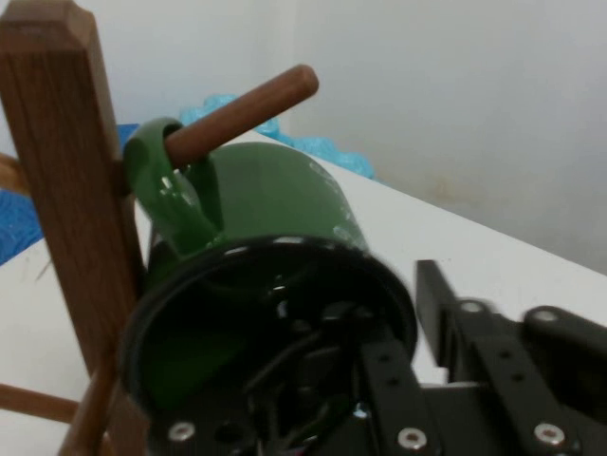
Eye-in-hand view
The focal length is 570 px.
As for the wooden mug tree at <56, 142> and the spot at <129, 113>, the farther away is the spot at <129, 113>.
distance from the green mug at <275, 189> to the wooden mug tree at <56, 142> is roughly 6.4 cm
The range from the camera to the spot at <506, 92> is 86.1 cm.
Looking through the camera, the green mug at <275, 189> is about 17.9 cm away.
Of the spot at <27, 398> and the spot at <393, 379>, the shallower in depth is the spot at <393, 379>.
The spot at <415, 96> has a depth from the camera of 92.5 cm.
